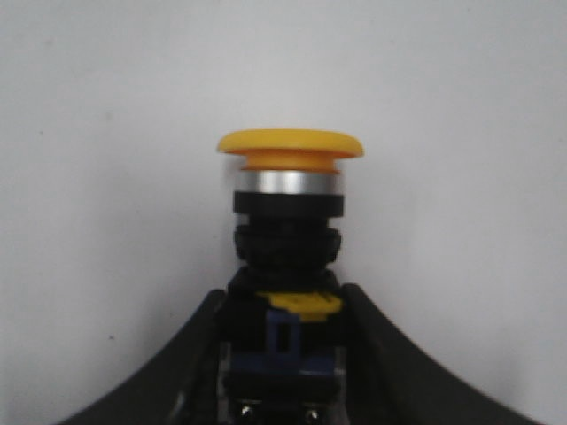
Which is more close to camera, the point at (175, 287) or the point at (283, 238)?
point at (283, 238)

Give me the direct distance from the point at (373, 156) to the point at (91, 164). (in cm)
9.0

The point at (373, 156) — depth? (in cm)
14.4

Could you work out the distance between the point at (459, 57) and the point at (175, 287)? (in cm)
11.9

